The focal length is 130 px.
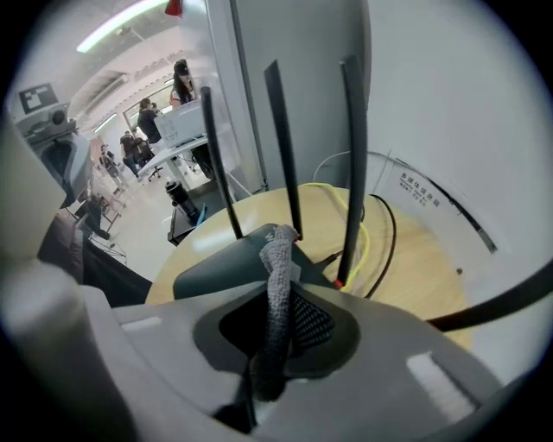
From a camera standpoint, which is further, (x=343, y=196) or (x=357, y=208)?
(x=343, y=196)

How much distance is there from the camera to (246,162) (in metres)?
0.306

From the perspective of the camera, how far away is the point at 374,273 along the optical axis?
163 mm

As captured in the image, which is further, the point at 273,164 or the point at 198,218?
the point at 198,218

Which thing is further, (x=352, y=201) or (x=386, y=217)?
(x=386, y=217)

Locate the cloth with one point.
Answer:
(274, 259)

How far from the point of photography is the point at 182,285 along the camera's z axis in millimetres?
138

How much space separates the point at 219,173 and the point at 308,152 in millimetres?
372

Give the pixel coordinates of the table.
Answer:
(406, 250)

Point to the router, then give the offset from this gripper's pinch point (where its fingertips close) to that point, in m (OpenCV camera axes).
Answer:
(215, 259), offset (-0.077, 0.002, 0.055)

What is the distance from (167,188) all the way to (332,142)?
30.05 inches

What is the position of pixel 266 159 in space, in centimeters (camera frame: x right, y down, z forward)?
(-3.1, -16.4, 33.9)

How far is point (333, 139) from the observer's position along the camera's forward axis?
434mm

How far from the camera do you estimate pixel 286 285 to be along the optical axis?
9.0cm

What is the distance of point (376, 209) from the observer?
24.1 cm

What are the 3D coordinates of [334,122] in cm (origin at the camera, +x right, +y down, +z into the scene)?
(20.4, -34.7, 38.4)

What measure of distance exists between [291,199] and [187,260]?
0.738ft

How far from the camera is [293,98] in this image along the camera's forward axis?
263mm

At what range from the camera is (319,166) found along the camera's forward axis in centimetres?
47.7

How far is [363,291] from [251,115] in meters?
0.392
